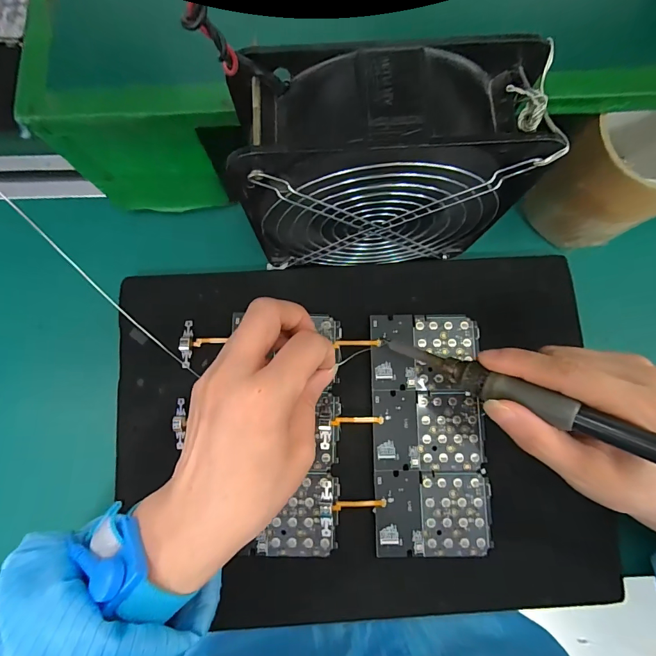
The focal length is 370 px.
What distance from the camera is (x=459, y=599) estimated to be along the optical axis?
298 mm

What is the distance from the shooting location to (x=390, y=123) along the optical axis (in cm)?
15.5

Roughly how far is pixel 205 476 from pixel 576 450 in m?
0.186

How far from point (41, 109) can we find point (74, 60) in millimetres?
40

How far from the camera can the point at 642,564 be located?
0.261 metres

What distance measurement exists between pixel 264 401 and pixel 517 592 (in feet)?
0.883

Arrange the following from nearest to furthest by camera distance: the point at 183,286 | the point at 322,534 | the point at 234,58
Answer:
the point at 234,58
the point at 322,534
the point at 183,286

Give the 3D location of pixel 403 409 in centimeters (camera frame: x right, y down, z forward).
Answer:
(5.5, 5.9, 27.0)

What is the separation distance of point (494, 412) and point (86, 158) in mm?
290

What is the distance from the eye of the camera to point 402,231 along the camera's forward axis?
0.238m

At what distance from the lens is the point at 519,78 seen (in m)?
0.174

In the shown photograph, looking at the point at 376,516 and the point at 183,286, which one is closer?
the point at 376,516

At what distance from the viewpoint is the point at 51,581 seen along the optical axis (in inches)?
6.61

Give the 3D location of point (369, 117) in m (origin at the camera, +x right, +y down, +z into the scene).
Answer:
(0.017, -0.088, 0.156)

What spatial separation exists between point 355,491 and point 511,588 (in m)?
0.154

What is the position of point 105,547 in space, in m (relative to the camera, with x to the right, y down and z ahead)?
(-0.107, 0.106, 0.180)

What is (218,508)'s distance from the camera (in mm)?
176

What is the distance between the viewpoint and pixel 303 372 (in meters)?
0.185

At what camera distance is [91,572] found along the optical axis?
0.170 m

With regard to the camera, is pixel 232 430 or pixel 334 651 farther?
pixel 334 651

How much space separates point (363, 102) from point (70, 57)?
181 millimetres

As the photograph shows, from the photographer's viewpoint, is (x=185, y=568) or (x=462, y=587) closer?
(x=185, y=568)

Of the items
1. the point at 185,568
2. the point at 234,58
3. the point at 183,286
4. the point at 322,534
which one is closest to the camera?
the point at 234,58
